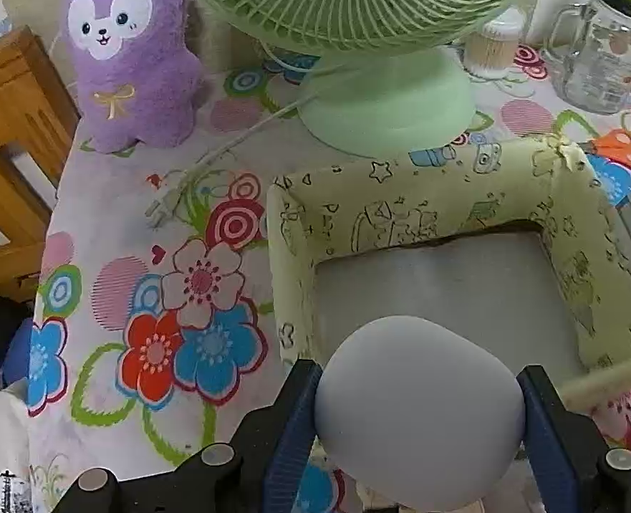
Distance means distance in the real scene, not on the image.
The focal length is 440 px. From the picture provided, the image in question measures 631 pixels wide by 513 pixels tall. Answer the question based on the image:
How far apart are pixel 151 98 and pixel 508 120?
334mm

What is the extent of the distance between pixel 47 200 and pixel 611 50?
28.95 inches

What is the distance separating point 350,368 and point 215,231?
0.267m

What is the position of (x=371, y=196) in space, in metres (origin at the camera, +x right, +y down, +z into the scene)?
(0.032, -0.035, 0.255)

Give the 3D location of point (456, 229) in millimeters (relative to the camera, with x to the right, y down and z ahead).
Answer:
(98, -19, 295)

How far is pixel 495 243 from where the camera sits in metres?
0.303

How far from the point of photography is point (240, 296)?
0.321 m

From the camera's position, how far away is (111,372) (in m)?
0.303

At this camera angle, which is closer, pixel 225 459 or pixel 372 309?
pixel 225 459

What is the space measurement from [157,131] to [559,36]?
431 millimetres

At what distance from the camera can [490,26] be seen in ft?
1.185

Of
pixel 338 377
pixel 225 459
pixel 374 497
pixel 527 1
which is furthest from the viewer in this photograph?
pixel 527 1

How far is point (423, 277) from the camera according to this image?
300mm

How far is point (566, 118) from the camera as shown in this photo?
37.7 centimetres

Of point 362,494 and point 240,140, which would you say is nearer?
point 362,494

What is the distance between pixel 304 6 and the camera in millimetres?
217

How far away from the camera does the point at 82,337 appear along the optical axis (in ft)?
1.052

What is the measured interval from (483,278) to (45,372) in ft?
1.171

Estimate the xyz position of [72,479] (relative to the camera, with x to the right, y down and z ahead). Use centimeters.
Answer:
(-19.3, 16.1, 26.4)

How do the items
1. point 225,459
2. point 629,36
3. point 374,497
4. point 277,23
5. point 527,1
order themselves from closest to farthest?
point 225,459, point 374,497, point 277,23, point 629,36, point 527,1

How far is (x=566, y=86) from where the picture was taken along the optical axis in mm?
377

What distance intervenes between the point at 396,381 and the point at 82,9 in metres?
0.395

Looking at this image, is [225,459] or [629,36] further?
[629,36]
